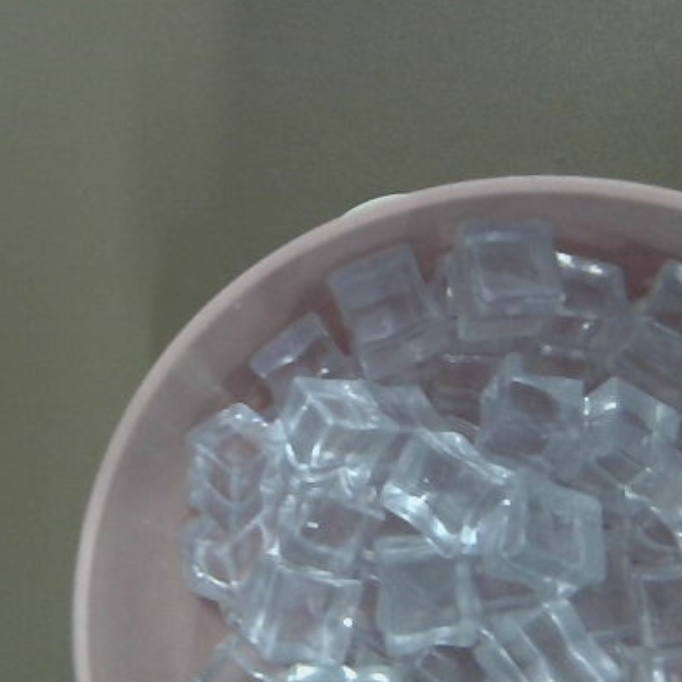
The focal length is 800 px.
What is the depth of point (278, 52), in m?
0.279
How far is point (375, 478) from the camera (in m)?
0.201
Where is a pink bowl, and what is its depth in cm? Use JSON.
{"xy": [144, 632], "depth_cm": 20.5}
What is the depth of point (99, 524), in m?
0.185
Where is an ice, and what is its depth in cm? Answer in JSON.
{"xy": [426, 596], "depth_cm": 20.2}
